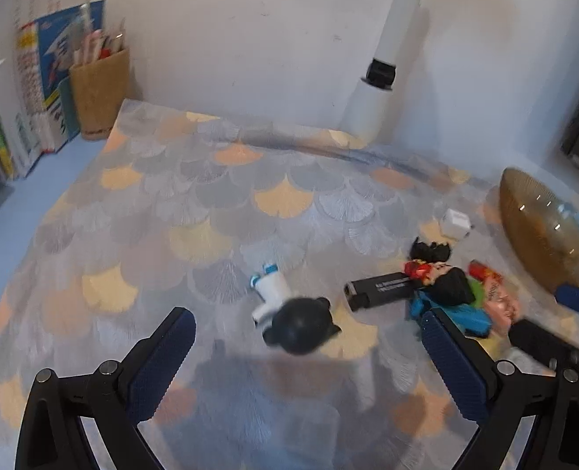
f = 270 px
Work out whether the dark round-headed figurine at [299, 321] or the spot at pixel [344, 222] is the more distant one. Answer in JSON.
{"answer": "spot at pixel [344, 222]"}
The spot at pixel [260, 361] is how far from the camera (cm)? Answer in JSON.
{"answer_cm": 16.8}
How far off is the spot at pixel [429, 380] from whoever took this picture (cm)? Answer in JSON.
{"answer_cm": 16.9}
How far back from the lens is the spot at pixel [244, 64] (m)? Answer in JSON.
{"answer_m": 0.324}
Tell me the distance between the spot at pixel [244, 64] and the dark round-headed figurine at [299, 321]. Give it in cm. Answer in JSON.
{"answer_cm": 34.2}
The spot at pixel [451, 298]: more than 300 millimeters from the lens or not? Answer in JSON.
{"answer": false}
